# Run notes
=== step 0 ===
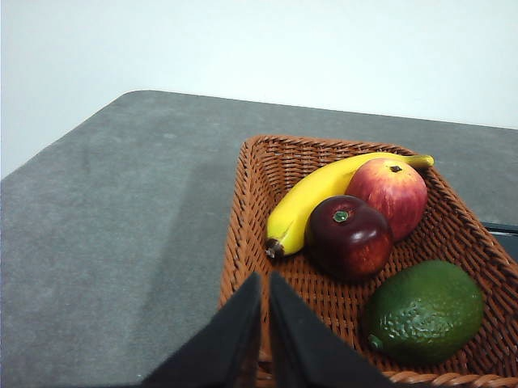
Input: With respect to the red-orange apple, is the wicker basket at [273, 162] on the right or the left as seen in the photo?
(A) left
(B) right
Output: (A) left
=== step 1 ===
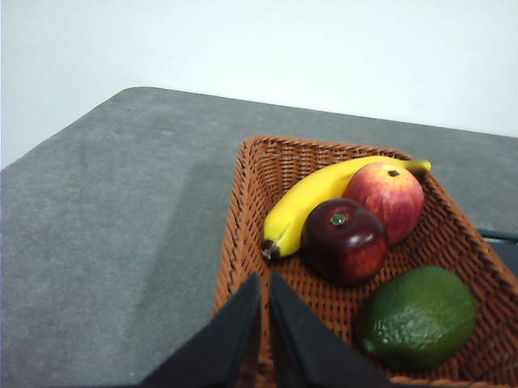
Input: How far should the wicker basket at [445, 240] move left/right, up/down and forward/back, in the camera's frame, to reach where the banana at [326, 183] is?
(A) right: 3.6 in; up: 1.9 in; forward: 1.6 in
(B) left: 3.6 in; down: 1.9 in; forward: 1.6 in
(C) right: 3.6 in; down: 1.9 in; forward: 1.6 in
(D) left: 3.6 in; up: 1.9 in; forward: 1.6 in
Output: (D) left: 3.6 in; up: 1.9 in; forward: 1.6 in
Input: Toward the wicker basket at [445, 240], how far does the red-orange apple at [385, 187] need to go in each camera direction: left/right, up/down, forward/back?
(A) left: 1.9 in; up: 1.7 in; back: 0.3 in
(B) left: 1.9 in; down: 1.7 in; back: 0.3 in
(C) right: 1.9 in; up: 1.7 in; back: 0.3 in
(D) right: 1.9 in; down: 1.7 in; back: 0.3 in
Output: (D) right: 1.9 in; down: 1.7 in; back: 0.3 in
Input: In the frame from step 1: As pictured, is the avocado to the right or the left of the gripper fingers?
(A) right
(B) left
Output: (A) right
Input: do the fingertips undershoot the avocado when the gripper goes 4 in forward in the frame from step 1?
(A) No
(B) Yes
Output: (A) No
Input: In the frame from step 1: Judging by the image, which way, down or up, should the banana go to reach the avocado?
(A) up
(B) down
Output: (B) down
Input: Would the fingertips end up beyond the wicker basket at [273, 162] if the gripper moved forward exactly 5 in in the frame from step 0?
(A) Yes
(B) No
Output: (B) No
